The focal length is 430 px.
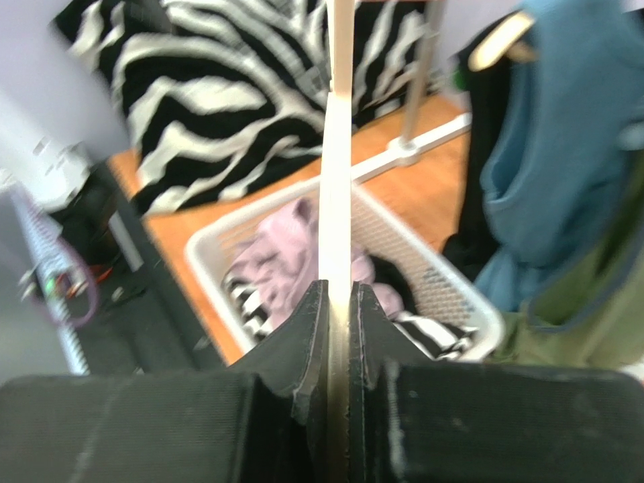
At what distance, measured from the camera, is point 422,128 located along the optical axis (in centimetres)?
91.8

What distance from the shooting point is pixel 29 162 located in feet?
1.681

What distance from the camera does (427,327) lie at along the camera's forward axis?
0.528 metres

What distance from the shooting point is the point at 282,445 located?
5.2 cm

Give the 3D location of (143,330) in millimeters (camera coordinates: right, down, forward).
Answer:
(-245, 122, 605)

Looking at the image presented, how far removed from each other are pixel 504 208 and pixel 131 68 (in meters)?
0.622

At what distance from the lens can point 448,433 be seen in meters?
0.031

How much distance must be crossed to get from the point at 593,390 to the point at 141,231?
76.6cm

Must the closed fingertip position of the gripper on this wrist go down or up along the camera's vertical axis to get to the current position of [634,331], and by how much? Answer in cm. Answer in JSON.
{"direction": "down", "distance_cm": 7.9}

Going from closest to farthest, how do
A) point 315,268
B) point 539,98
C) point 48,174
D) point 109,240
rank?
point 539,98 < point 315,268 < point 48,174 < point 109,240

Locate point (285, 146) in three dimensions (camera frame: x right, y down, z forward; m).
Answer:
(-0.068, -0.179, 0.820)

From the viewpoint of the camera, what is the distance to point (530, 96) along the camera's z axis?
1.244 feet

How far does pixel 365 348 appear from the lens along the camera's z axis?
0.086 metres

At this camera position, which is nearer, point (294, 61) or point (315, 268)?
point (315, 268)

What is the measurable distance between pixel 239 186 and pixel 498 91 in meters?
0.490

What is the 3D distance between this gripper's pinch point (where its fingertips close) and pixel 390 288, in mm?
451

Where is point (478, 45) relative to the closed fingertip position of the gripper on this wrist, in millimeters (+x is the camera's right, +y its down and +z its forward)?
(134, -190, 225)

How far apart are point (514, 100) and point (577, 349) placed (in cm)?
27.8

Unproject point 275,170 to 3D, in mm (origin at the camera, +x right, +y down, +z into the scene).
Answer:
(-86, -133, 815)

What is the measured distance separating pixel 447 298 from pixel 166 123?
1.725ft

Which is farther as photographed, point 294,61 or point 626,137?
point 294,61

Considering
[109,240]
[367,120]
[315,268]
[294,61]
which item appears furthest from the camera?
[367,120]

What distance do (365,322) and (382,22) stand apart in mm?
861

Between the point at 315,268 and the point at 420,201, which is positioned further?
the point at 420,201

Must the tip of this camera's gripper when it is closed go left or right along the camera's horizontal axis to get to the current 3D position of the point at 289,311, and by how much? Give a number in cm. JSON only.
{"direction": "left", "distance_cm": 4.0}

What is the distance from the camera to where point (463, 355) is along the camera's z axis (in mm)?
473

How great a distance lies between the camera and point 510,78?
401 mm
